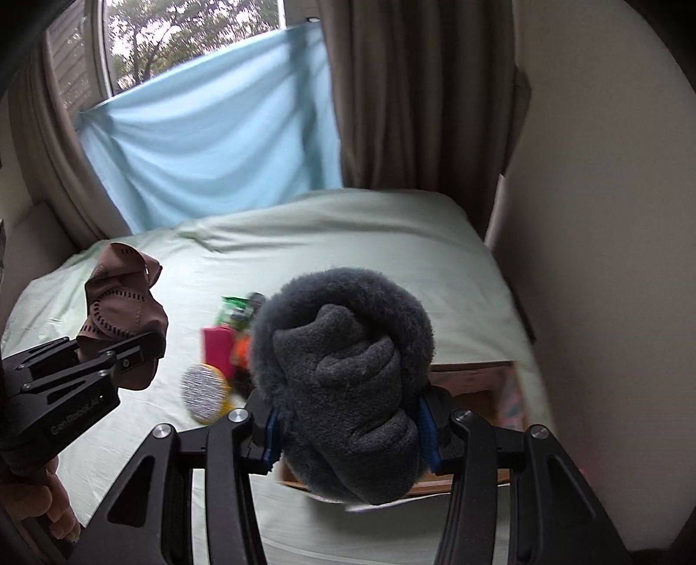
Depth to pixel [195, 187], please.
A. 782.1 cm
B. 92.2 cm
C. 383.5 cm
D. 188.0 cm
B.
Depth to the round scrubber @ [202, 393], please.
A. 83.4 cm
B. 17.7 cm
C. 38.4 cm
D. 181.1 cm
C.
Camera distance of the rolled grey fleece @ [344, 383]?
A. 8.0 cm
B. 1.7 cm
C. 3.7 cm
A.
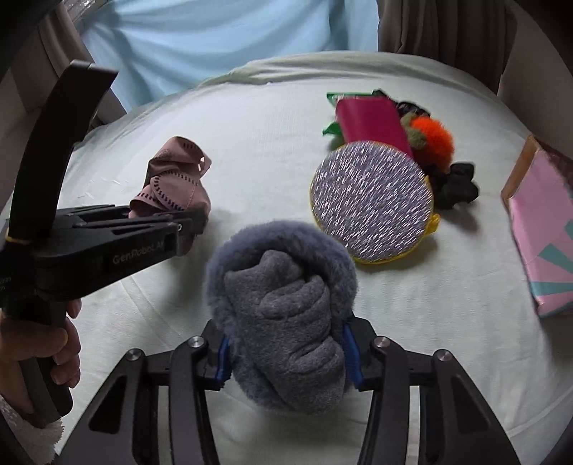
Depth to the black scrunchie @ [457, 186], please.
A. 73.7 cm
B. 17.1 cm
C. 35.5 cm
D. 153.0 cm
B.
Depth to the orange pom-pom @ [432, 138], please.
A. 10.0 cm
B. 18.5 cm
B.
Camera distance of pixel [193, 306]?
A. 8.8 cm
B. 59.7 cm
C. 31.6 cm
D. 16.7 cm
D.
